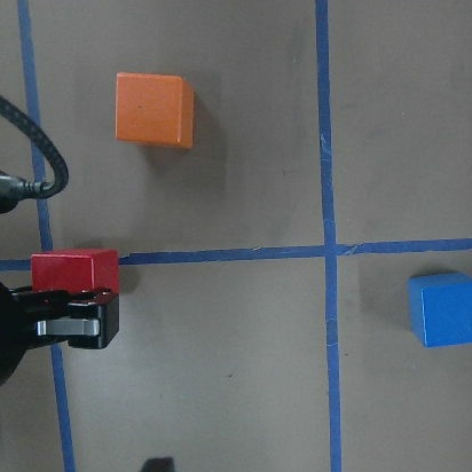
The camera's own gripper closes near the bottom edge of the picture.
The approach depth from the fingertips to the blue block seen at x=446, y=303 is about 25.8cm.
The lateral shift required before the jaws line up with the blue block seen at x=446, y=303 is 10.6cm to the right.
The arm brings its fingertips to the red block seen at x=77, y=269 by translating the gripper 17.7cm to the left, 4.0cm up and 24.6cm forward.
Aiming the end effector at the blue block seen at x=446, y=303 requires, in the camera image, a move up.
